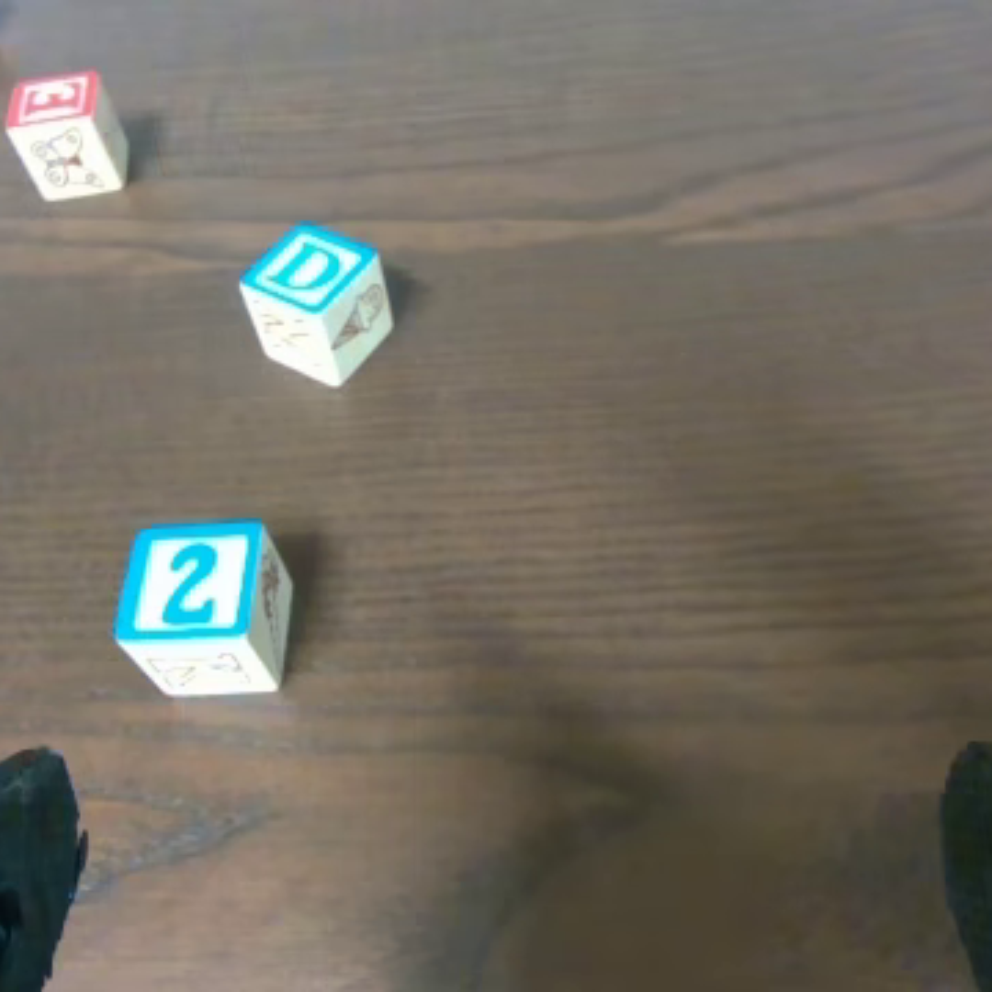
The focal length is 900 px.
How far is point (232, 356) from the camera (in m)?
0.278
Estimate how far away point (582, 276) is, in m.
0.288
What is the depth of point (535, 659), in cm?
21.6
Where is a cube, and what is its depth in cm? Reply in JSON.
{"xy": [67, 133], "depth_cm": 30.8}
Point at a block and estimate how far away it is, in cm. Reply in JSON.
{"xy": [202, 632], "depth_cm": 19.2}
